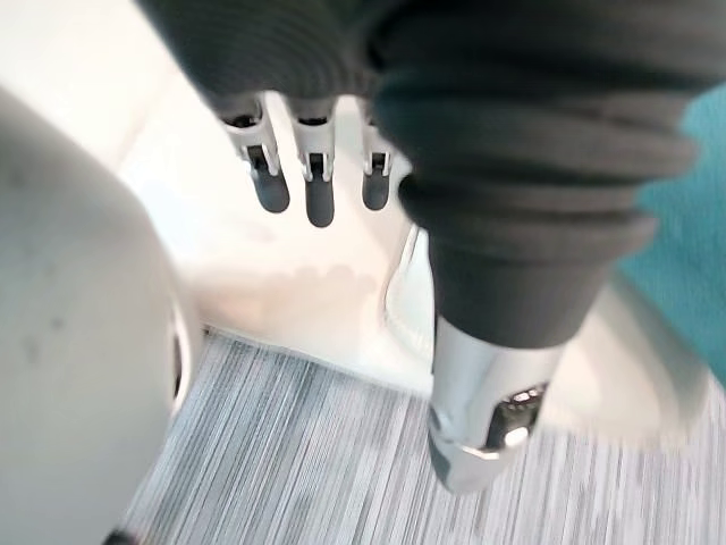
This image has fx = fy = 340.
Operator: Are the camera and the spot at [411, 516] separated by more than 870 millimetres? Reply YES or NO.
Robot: NO.
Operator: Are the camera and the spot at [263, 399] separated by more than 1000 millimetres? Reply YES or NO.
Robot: NO.
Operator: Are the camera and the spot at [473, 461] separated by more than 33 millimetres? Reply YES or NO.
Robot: YES.
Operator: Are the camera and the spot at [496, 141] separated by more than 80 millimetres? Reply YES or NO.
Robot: NO.
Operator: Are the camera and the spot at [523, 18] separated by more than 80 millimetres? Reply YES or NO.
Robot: NO.
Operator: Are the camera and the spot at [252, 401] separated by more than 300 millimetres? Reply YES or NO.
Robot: YES.
